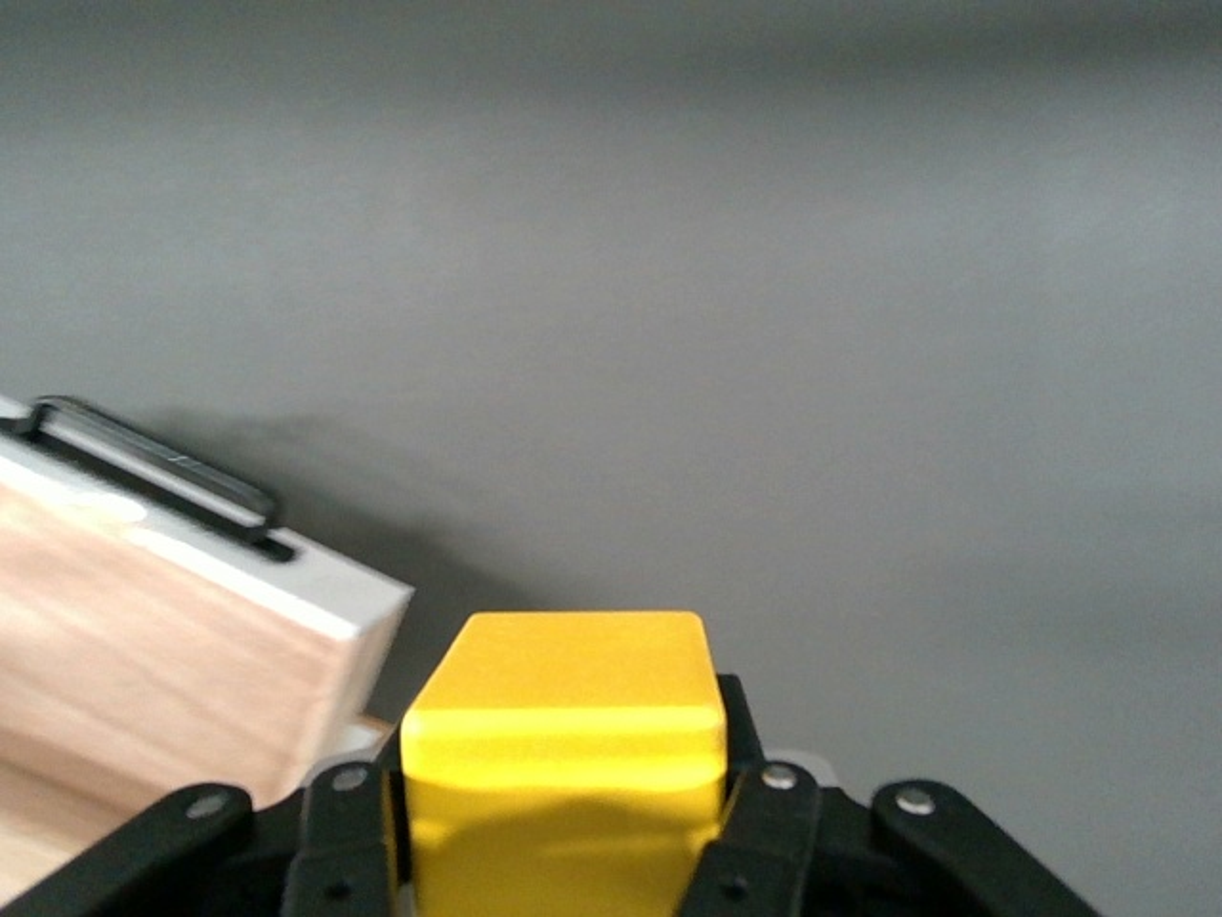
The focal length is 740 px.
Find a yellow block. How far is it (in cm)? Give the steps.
Position in the image: (566, 730)
Endpoints: (403, 764), (724, 764)
Apparent span = 724 - 403 = 321 px
Physical span ≈ 5.1 cm
Distance from the camera = focal length × physical span / apparent span = 740 × 5.1 / 321 = 11.8 cm
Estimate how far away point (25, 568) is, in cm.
48.0
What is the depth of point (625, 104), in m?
0.494
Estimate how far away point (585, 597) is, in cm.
56.5
